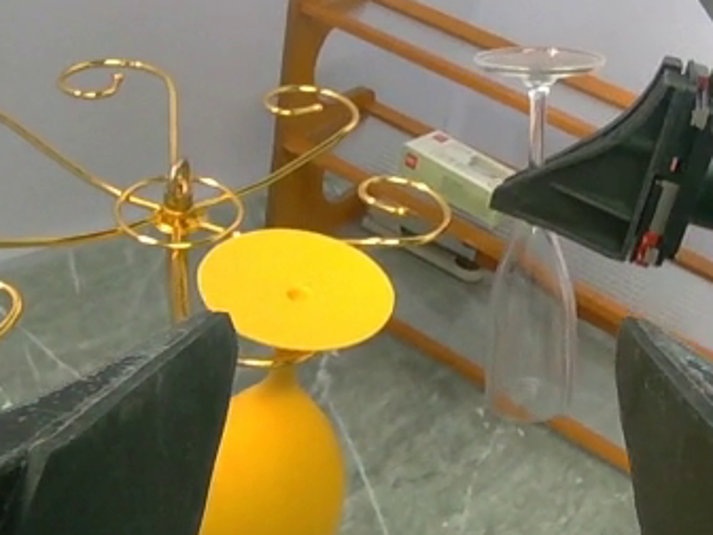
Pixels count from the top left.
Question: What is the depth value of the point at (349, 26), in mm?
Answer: 681 mm.

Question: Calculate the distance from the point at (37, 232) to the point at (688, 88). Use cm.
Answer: 67.2 cm.

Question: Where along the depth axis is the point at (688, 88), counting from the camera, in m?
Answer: 0.376 m.

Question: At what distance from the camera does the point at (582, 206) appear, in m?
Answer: 0.432 m.

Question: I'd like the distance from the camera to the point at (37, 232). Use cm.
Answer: 85.6 cm.

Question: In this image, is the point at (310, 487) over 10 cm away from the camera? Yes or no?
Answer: Yes.

